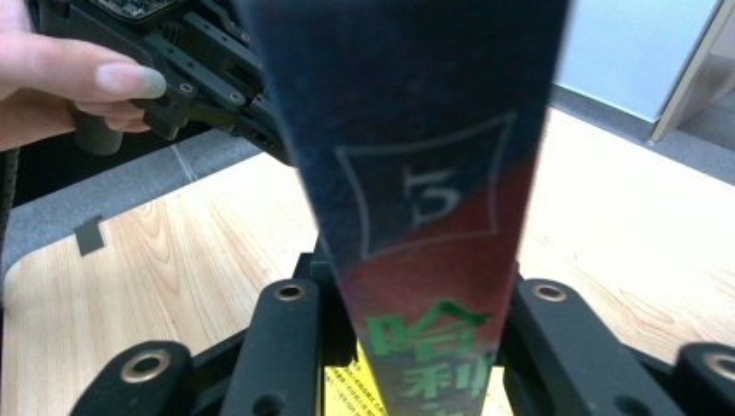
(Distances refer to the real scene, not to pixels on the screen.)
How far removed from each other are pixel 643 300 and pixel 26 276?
0.518m

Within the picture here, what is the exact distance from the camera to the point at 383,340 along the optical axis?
63 millimetres

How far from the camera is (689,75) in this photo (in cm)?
116.8

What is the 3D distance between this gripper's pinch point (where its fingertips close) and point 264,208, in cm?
29.1

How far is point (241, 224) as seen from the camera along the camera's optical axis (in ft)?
1.203

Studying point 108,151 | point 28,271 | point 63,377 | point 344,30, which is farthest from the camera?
point 28,271

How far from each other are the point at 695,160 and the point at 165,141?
1.920m

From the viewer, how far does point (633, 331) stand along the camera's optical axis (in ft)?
0.855

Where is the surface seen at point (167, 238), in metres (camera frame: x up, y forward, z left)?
(-0.030, 0.360, 0.191)

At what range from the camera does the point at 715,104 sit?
1454mm

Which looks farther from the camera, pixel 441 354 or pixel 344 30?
pixel 441 354

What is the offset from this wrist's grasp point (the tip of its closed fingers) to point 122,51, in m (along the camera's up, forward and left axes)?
(0.073, 0.046, 0.112)

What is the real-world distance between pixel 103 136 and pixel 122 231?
0.180m

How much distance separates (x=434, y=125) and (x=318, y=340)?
40 mm

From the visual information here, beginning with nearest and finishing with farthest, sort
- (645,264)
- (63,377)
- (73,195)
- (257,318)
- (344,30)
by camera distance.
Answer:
(344,30) < (257,318) < (63,377) < (645,264) < (73,195)

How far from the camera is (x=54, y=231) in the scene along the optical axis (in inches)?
47.75

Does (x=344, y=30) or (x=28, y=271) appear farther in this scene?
(x=28, y=271)

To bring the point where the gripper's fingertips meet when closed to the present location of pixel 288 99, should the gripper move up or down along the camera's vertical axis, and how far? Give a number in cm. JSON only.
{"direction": "up", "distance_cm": 1.6}

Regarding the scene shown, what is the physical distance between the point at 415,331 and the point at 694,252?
1.163ft

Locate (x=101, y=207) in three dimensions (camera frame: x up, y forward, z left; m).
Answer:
(0.001, 1.289, 0.913)

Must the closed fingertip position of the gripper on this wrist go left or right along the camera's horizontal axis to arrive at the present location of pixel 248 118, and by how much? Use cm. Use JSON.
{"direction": "left", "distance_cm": 6.6}

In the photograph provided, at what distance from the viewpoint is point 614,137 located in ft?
1.375

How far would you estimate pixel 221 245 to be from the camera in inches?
13.74

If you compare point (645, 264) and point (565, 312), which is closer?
point (565, 312)

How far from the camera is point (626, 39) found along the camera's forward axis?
1.243 meters

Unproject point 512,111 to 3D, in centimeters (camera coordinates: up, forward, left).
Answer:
(0.9, 3.6, -1.4)

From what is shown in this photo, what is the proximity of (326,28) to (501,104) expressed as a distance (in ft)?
0.057
